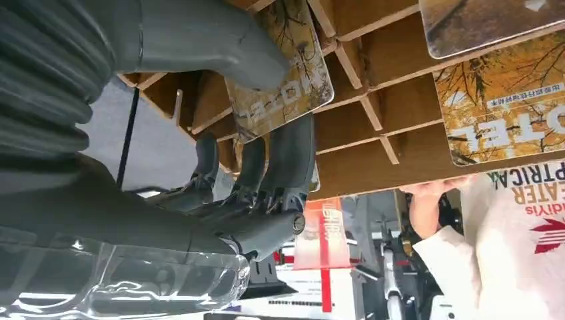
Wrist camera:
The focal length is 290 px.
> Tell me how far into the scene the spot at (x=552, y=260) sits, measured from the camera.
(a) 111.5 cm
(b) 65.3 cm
b
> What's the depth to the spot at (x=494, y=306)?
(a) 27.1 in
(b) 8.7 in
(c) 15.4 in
a
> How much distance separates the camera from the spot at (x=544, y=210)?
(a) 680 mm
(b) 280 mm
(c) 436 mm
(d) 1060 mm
a
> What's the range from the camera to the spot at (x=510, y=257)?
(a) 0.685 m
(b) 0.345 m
a
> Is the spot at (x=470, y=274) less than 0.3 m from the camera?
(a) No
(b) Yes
a
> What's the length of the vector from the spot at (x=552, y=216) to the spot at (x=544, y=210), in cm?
1.8 cm
